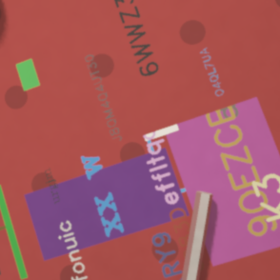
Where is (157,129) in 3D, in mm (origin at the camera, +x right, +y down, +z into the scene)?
(8, -5, 193)

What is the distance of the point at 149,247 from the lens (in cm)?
19.0

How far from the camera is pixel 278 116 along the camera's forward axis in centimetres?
19.2

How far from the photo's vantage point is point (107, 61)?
195 millimetres

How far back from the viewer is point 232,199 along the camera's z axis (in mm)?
191

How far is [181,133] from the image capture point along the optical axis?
0.632 feet

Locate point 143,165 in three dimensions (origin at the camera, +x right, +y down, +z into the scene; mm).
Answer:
(1, 12, 192)

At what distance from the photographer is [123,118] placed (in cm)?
19.4

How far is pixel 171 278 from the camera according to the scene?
190 millimetres

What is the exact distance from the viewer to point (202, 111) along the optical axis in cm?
19.3

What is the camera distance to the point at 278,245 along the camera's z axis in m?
0.189
